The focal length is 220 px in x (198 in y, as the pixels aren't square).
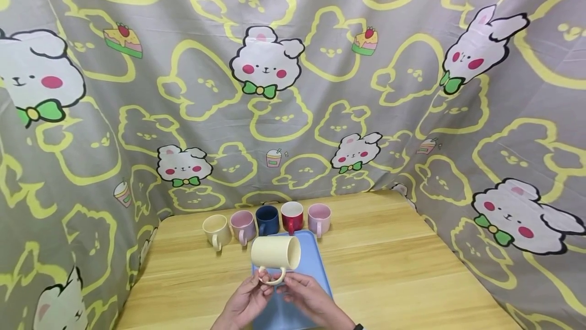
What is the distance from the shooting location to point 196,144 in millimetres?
680

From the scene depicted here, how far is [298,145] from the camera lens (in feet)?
2.427

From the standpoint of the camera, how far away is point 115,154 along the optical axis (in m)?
0.551

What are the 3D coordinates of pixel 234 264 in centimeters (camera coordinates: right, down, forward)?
(-17.0, 35.7, 69.0)

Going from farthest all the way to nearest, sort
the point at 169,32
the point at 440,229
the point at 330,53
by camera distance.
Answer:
1. the point at 440,229
2. the point at 330,53
3. the point at 169,32

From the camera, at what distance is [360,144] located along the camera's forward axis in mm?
800

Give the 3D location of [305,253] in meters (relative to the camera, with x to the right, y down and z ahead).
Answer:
(0.058, 0.319, 0.696)

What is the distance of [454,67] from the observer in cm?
52.7

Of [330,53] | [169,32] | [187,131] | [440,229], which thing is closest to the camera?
[169,32]

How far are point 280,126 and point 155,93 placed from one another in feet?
1.200

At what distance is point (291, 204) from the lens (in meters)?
0.762

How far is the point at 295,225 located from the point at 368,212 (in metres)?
0.300

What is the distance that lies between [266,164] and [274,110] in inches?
8.38

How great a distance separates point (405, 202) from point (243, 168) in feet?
2.185

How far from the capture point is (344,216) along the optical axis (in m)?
0.826

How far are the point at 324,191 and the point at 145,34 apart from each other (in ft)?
2.567

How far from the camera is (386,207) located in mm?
858

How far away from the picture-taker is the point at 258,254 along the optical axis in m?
0.491

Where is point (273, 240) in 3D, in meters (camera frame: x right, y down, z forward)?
(-0.033, 0.194, 0.493)

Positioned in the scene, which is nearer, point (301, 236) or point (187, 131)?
point (187, 131)

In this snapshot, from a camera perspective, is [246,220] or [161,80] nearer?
[161,80]

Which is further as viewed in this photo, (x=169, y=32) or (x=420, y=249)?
(x=420, y=249)

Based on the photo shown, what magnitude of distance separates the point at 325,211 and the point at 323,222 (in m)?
0.046
